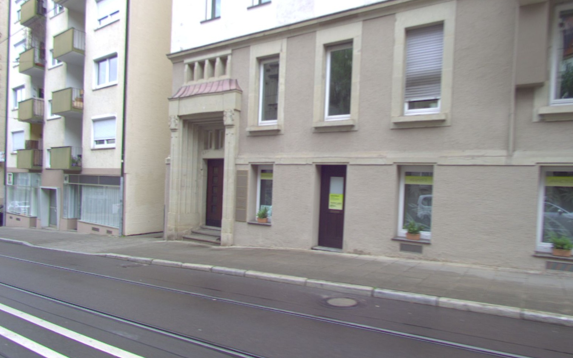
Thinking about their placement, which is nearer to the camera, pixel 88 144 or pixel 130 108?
pixel 130 108

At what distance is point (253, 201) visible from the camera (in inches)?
452

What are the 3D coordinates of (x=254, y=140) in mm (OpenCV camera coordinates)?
(-950, -1131, 11426)

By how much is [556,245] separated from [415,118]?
3724mm

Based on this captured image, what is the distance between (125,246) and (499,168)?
11169mm

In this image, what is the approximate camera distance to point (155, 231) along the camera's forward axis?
54.3 feet

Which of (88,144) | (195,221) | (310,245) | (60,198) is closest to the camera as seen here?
(310,245)

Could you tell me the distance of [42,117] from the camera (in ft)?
68.7

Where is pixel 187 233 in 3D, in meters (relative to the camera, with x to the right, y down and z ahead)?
(-3.48, 1.86, 13.36)

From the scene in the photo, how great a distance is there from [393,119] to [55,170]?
716 inches

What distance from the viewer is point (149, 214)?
1641 cm

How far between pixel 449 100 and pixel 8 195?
2686 centimetres

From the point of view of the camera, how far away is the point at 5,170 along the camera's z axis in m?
24.4

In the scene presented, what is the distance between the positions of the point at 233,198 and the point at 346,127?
420 centimetres

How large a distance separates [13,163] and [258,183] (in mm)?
20267

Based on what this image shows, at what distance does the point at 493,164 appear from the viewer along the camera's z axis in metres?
7.61

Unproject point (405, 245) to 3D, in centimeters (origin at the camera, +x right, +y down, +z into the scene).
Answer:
(287, 156, 891)

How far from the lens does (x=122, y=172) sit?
51.2ft

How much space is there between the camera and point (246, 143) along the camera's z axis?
11.6 m

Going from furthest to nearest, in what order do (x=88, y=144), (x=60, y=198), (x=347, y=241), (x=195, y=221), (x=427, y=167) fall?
(x=60, y=198) → (x=88, y=144) → (x=195, y=221) → (x=347, y=241) → (x=427, y=167)

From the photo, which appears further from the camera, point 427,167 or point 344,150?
point 344,150

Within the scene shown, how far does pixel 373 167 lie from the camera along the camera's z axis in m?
9.13

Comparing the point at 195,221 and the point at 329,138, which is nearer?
the point at 329,138
